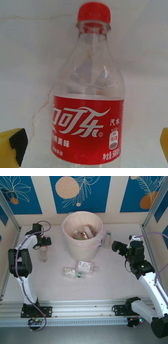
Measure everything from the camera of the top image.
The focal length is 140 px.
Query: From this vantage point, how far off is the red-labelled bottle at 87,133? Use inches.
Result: 3.7 inches
